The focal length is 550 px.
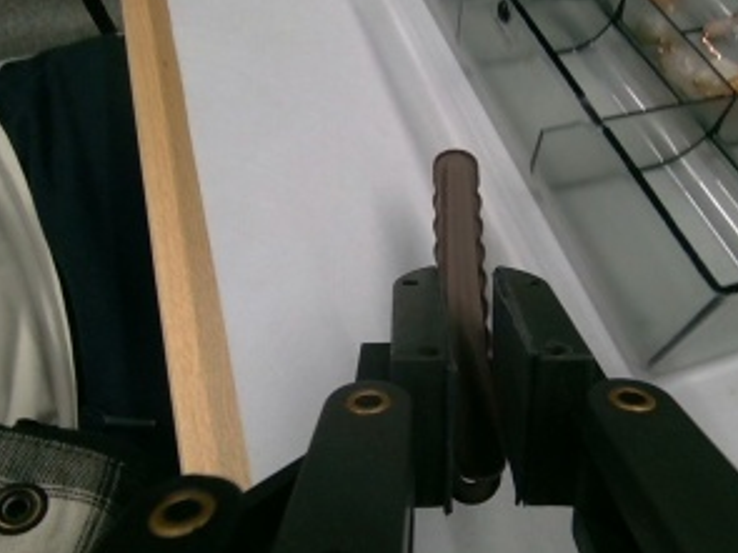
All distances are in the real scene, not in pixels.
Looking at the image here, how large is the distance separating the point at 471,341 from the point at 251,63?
142 millimetres

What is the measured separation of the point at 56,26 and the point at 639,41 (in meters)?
1.469

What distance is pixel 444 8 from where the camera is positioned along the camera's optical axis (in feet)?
0.643

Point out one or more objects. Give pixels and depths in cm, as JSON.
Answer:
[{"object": "box", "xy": [691, 276], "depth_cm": 9.1}, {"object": "thin brown wavy clip", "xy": [456, 211], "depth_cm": 11.3}]

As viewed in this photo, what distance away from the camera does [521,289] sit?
8.7 cm

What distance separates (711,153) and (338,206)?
0.376 feet

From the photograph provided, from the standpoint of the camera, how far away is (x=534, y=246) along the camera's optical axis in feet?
0.483

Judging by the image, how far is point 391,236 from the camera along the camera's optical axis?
151mm

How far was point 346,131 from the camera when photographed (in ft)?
0.565

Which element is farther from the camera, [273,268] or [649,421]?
[273,268]

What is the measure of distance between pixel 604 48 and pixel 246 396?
0.167 meters

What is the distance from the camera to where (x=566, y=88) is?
4.58 inches

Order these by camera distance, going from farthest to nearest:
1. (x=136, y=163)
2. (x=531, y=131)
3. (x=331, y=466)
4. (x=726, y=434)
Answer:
(x=136, y=163), (x=531, y=131), (x=726, y=434), (x=331, y=466)

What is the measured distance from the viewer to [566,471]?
69mm

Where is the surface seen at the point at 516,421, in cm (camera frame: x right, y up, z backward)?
(2.1, -2.0, -7.4)

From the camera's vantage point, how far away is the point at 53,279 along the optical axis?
0.793 ft

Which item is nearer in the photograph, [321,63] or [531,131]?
[531,131]

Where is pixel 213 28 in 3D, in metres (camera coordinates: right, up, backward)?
(-0.055, 0.089, -0.201)
